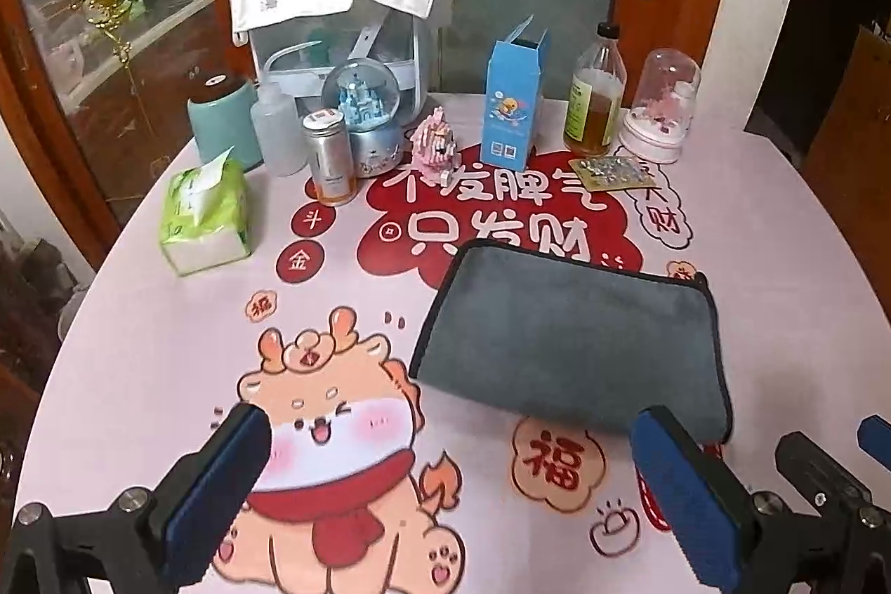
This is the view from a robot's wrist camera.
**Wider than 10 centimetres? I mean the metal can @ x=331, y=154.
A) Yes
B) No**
B

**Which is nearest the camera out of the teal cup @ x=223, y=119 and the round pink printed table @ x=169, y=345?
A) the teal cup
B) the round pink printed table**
B

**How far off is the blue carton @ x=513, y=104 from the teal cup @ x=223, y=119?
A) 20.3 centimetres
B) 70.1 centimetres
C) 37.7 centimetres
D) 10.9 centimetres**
C

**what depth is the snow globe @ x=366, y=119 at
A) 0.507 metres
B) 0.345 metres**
A

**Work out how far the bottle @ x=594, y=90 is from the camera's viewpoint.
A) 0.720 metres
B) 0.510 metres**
B

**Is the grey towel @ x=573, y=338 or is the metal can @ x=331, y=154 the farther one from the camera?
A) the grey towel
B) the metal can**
B

